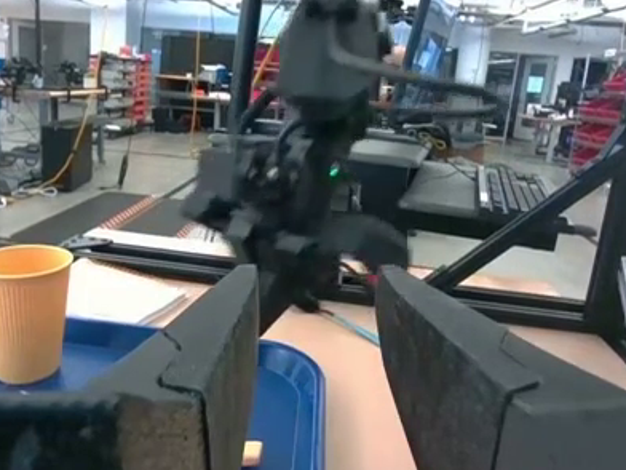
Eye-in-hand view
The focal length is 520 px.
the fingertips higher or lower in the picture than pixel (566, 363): higher
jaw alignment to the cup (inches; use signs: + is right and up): [-9.3, -8.0]
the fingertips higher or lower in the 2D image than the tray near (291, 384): higher
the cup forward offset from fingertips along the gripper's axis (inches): 11.9
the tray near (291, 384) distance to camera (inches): 20.7
